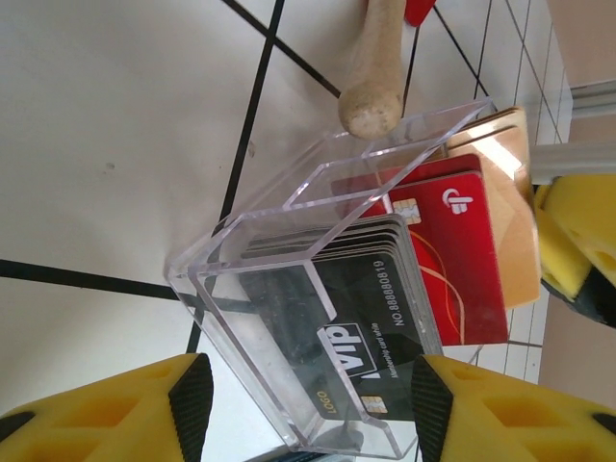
**Question:** Suppose the picture were reflected as in a mirror. Where would the red card at column 444, row 209 sit relative to the gripper, left or right?
a) right
b) left
**Answer:** b) left

**Question:** Plotting raw top-origin pixel (x, y) centers on a standard y-up chart, which point sits nearer the chart's bottom, the wooden handle or the red card at column 444, row 209?
a) the red card
b) the wooden handle
**Answer:** b) the wooden handle

**Question:** Turned upside down by a half turn, would the image show the red card at column 444, row 209 in its left half?
a) no
b) yes
**Answer:** b) yes

